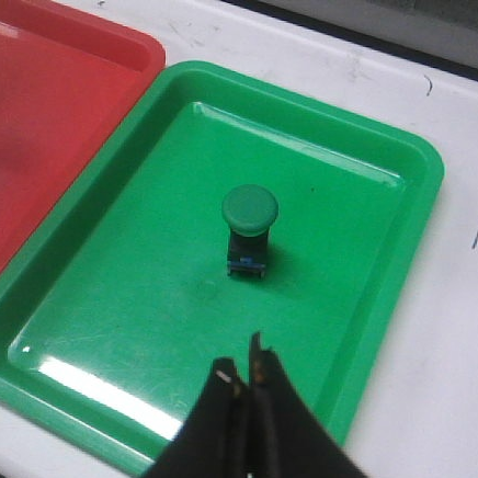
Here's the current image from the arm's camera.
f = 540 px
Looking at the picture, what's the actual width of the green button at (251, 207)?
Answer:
3.7cm, roughly.
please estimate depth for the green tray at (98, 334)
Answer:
That's 39.1cm.
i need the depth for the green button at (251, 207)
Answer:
35.9cm or so.
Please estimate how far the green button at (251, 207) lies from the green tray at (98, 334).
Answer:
Close to 14.5cm.
